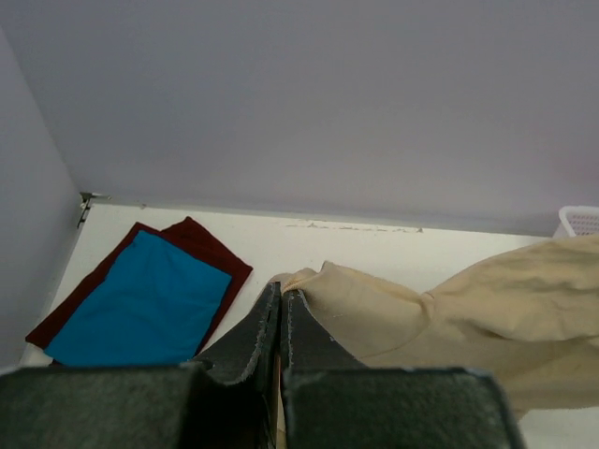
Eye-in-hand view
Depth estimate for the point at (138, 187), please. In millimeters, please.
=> Roughly 691 mm from the viewpoint.
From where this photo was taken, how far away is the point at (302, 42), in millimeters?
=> Estimated at 484 mm.
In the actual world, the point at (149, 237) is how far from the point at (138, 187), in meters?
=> Somewhere around 0.146 m.
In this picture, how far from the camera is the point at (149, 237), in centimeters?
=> I'd estimate 59.6 cm.
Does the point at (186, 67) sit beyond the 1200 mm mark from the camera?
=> No.
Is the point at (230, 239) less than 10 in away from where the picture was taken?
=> No.
